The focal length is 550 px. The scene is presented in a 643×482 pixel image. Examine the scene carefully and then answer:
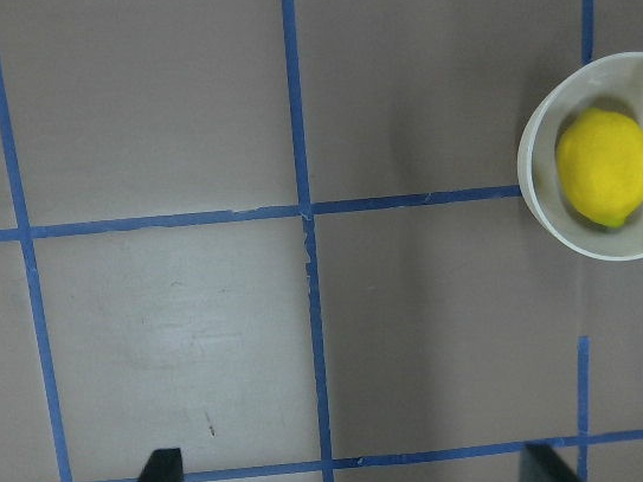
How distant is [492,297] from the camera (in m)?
0.493

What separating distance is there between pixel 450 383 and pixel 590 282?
0.154 m

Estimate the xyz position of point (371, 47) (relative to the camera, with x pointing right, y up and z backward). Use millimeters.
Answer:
(40, 157, -455)

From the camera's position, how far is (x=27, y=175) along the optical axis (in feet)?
1.488

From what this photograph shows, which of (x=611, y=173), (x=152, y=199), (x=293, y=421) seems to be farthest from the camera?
(x=293, y=421)

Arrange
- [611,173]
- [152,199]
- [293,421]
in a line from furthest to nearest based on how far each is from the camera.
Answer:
[293,421], [152,199], [611,173]

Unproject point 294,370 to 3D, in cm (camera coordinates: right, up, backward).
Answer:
(-2.5, -11.7, -49.2)

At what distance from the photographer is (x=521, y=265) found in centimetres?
49.1

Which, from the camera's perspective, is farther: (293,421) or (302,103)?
(293,421)

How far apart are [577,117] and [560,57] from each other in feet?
0.171

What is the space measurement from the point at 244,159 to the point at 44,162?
166 millimetres

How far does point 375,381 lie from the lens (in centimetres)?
49.8

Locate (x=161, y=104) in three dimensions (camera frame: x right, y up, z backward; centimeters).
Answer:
(-13.1, 11.2, -45.2)

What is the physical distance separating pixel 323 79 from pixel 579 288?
29.1 cm

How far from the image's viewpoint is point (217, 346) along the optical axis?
484 millimetres

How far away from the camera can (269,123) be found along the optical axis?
18.08 inches

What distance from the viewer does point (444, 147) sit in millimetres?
471

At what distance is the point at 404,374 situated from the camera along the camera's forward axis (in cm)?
49.9

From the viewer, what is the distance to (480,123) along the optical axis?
0.471 metres

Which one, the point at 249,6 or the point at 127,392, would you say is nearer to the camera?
the point at 249,6

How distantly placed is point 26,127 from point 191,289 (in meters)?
0.189

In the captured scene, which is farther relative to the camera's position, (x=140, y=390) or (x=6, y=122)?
(x=140, y=390)

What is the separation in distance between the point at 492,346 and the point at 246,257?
0.771ft
